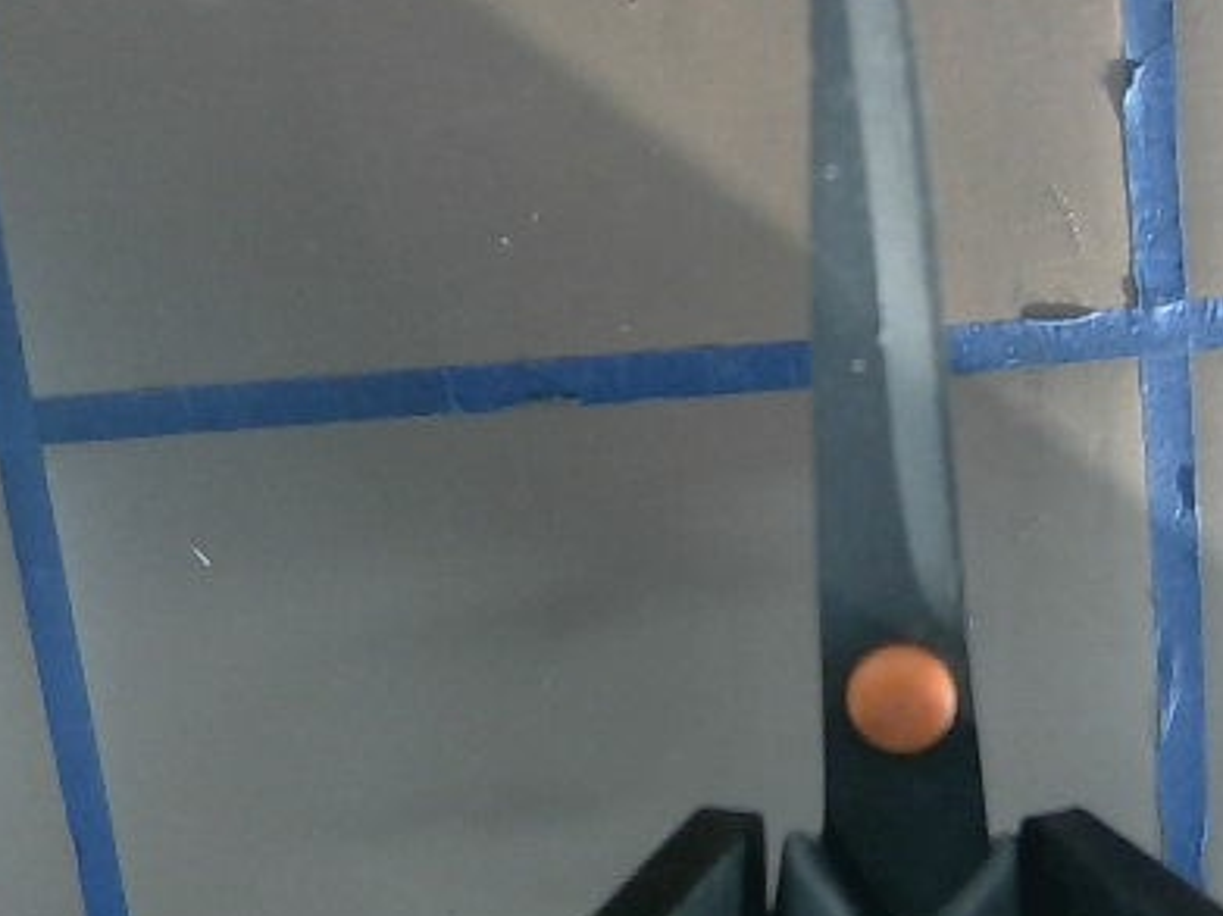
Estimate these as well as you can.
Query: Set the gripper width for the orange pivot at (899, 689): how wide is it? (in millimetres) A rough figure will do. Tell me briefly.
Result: 11 mm wide.
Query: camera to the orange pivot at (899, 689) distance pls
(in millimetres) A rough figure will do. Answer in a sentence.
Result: I'd estimate 144 mm.
